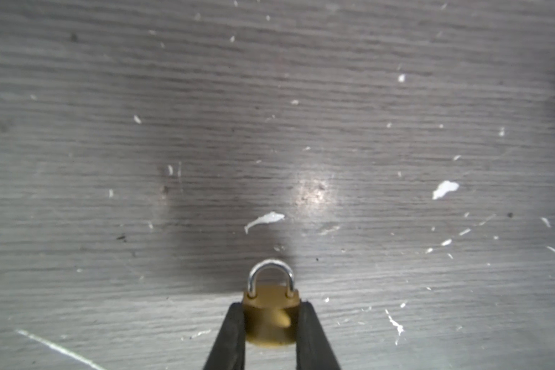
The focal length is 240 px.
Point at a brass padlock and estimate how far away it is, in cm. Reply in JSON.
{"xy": [270, 303], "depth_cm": 8.8}
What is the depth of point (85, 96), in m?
0.07
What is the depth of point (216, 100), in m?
0.07
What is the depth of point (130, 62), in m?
0.07
